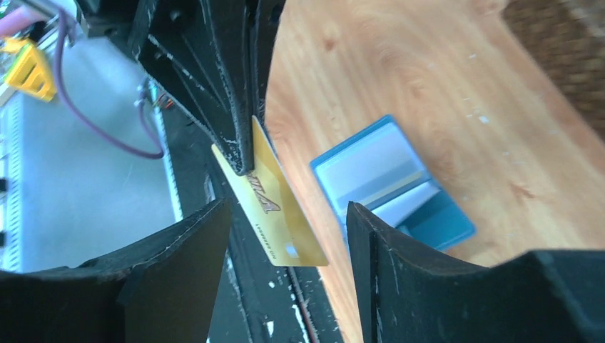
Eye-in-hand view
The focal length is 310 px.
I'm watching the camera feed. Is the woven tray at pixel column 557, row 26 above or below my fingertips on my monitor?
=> above
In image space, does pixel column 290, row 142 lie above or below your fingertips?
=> above
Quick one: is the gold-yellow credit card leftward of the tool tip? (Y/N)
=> Y
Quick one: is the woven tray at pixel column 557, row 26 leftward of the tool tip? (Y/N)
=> N
